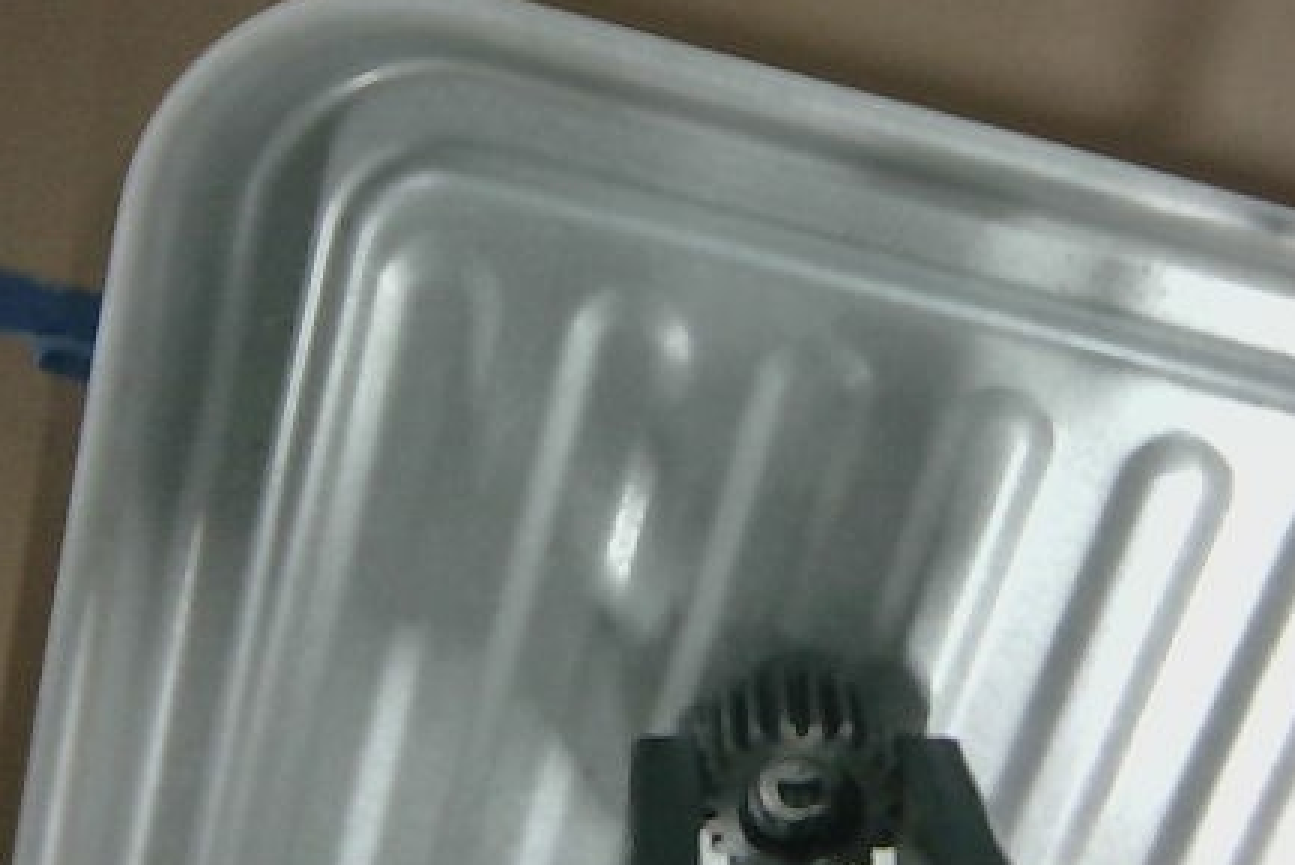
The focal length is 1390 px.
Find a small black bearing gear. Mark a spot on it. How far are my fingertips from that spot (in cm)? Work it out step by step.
Where the fingertips would meet: at (796, 827), depth ≈ 16.0 cm
Small black bearing gear: at (797, 743), depth ≈ 14.1 cm
Ahead = object depth - fingertip depth = 14.1 - 16.0 = -1.9 cm
Right of the fingertips ≈ -0.1 cm
Down from the fingertips ≈ -1.5 cm
Distance = √(ahead² + right² + down²) = √((-1.9)² + (-0.1)² + (-1.5)²) = 2.4 cm
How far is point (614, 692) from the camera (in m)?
0.155
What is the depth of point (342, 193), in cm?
14.0
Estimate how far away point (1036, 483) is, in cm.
14.8
